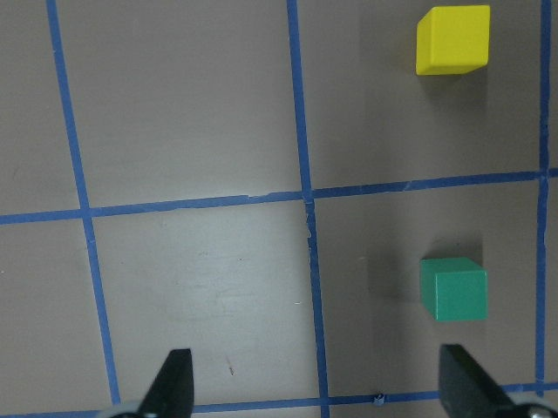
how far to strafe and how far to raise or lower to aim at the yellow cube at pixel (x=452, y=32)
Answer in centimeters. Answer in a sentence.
The planar move that aligns the end effector with the yellow cube at pixel (x=452, y=32) is 13.4 cm to the right and 18.9 cm up.
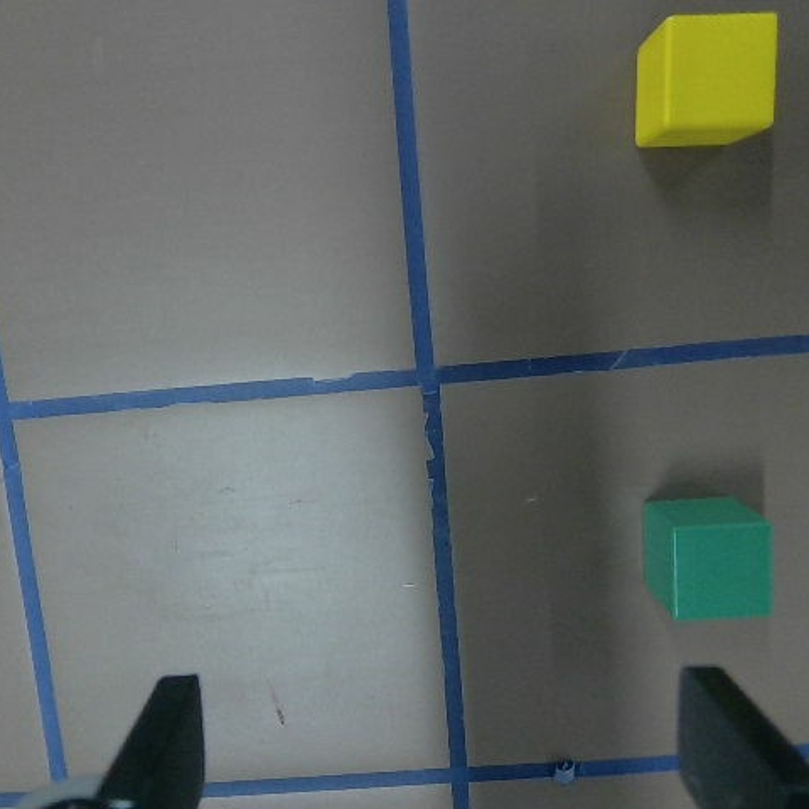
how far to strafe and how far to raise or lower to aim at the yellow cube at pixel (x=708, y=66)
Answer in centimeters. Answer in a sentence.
The planar move that aligns the end effector with the yellow cube at pixel (x=708, y=66) is 13.7 cm to the right and 18.9 cm up.
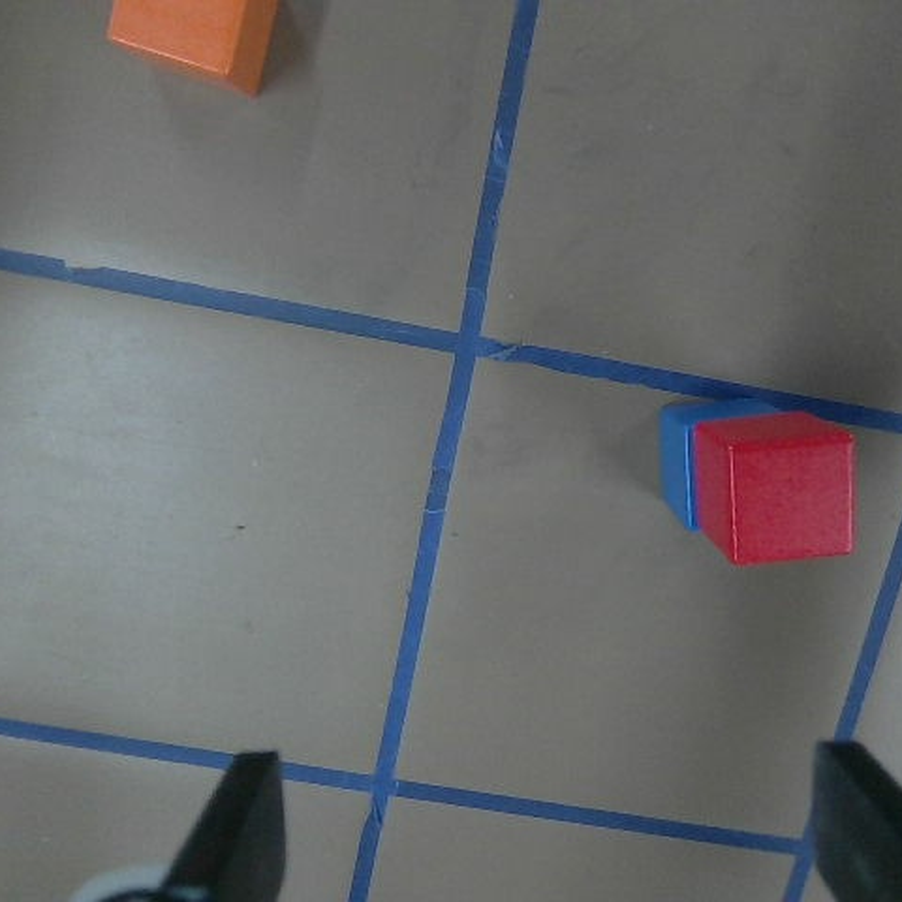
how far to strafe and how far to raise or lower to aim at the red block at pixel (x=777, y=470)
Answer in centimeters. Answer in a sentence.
The planar move that aligns the end effector with the red block at pixel (x=777, y=470) is 10.3 cm to the right and 3.0 cm up.
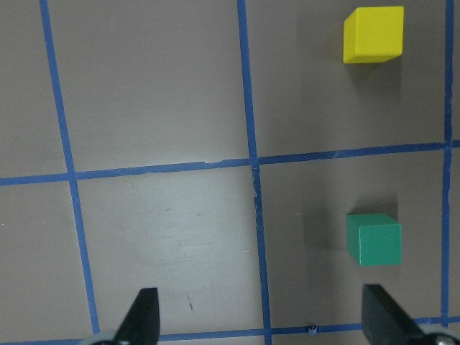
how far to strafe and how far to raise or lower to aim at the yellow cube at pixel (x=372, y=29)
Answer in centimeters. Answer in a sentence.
The planar move that aligns the end effector with the yellow cube at pixel (x=372, y=29) is 13.5 cm to the right and 18.7 cm up.
